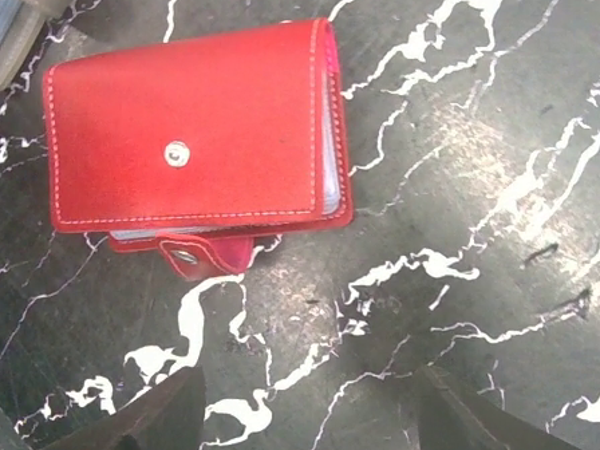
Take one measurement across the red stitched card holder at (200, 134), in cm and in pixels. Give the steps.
Real size ≈ 8.6 cm
Edge pixels: (180, 42), (216, 273)
Size in the image = sqrt((216 - 180)^2 + (273 - 42)^2) = 234 px
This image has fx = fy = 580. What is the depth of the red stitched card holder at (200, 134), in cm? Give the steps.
Depth = focal length * real size / size in the image = 580 * 8.6 / 234 = 21.3 cm
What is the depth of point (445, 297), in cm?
22.1
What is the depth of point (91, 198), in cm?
21.2
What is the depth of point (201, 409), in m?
0.14
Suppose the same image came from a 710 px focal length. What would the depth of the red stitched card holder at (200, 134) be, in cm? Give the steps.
Depth = focal length * real size / size in the image = 710 * 8.6 / 234 = 26.1 cm
